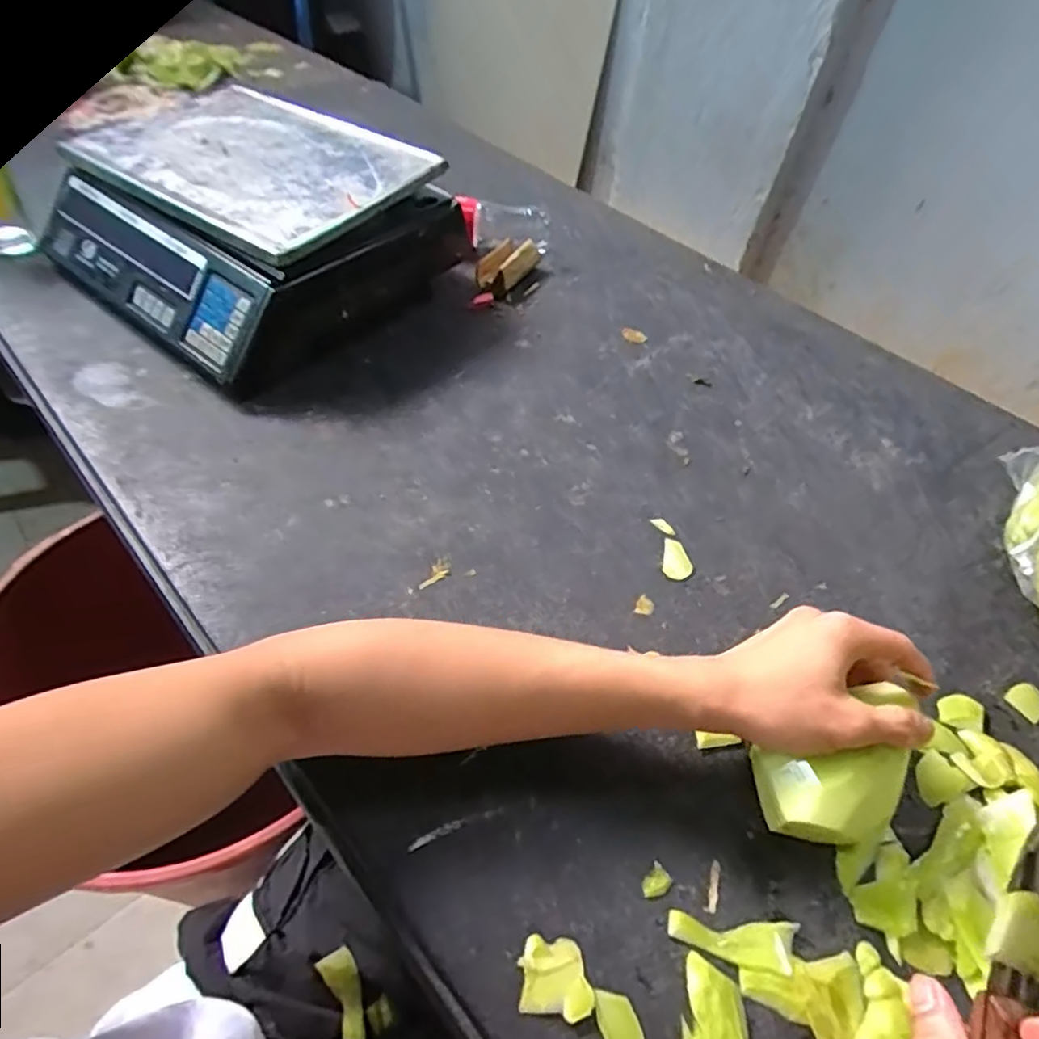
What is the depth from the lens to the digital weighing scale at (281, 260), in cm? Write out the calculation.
Edge pixels: (40, 246), (471, 246)
True span across the line of sight ≈ 44.8 cm
Span in the image = 471 - 40 = 431 px
Focal length ≈ 610 px
Depth = focal length × true span / span in the image = 610 × 44.8 / 431 = 63.4 cm
